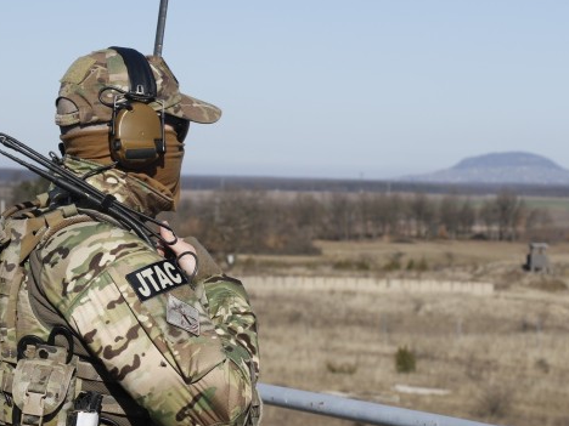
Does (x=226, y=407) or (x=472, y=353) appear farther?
(x=472, y=353)

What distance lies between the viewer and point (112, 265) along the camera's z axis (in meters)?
2.63

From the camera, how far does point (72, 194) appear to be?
2916 mm

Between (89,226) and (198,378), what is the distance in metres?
0.40

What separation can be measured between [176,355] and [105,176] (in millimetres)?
540

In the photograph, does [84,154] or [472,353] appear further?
[472,353]

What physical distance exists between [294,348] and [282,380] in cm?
674

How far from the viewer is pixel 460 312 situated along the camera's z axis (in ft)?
160

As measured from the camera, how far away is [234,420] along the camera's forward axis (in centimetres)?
267

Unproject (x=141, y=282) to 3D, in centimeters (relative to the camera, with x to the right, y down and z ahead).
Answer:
(-29, 14, 262)

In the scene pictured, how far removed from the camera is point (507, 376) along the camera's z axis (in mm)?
29581

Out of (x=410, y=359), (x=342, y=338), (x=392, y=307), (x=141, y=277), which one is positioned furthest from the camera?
(x=392, y=307)

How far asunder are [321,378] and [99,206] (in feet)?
84.3

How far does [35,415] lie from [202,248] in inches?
23.2

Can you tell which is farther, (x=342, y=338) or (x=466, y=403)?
(x=342, y=338)

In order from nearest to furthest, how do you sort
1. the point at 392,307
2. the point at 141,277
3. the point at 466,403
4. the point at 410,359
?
1. the point at 141,277
2. the point at 466,403
3. the point at 410,359
4. the point at 392,307

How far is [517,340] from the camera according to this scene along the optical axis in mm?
37336

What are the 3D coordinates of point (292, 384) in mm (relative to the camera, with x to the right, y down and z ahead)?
(165, 3586, 27114)

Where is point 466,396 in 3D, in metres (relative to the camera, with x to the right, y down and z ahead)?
(3.68, 3.72, 26.23)

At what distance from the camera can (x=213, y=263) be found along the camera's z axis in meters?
3.02

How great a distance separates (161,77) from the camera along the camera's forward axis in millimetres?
3087

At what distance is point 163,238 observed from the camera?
2.97 m

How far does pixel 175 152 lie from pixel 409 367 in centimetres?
2743
